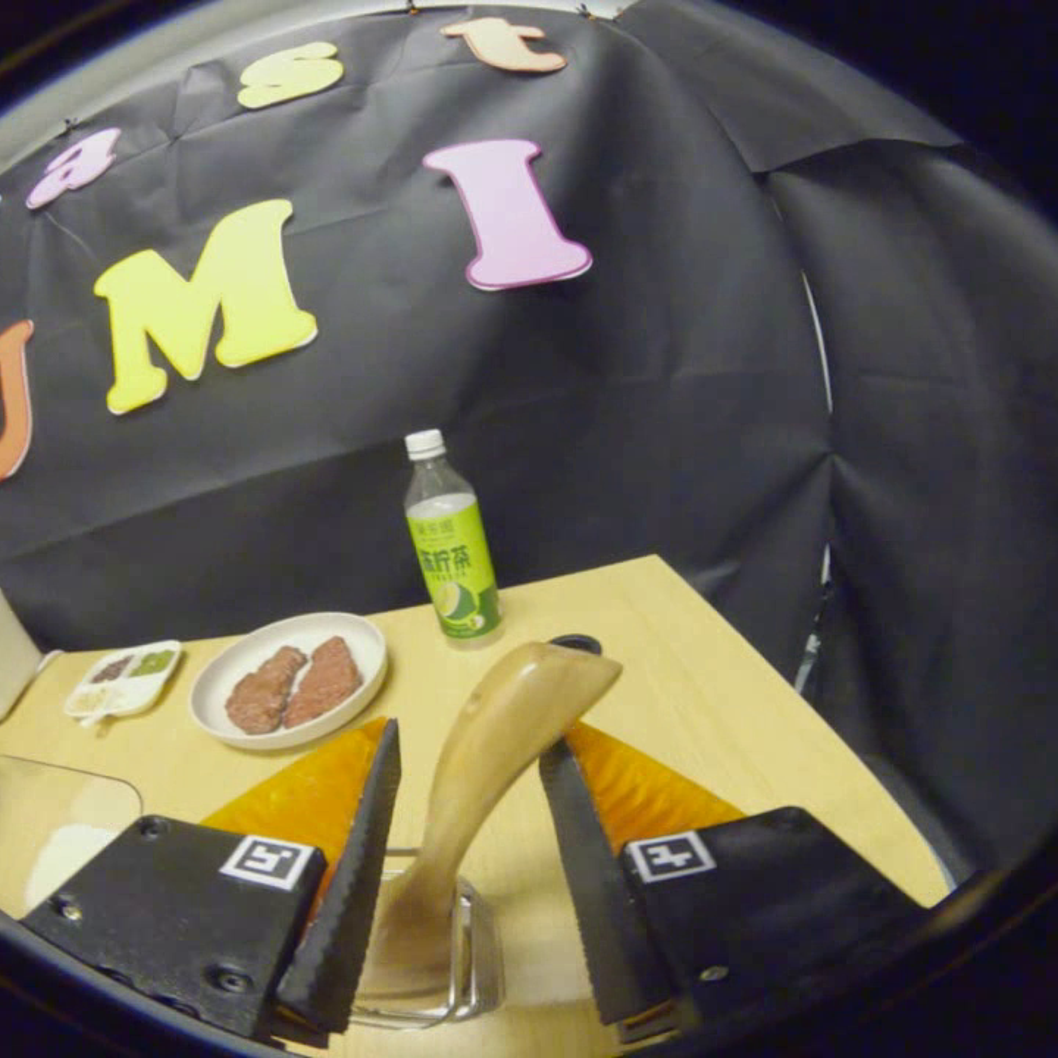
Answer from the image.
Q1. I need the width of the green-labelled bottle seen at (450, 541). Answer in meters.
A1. 0.06 m

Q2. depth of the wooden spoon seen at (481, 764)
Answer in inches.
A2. 4 in

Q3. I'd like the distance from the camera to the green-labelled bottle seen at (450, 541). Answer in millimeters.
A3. 367 mm

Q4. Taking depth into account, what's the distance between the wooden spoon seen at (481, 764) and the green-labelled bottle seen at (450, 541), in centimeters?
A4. 27 cm

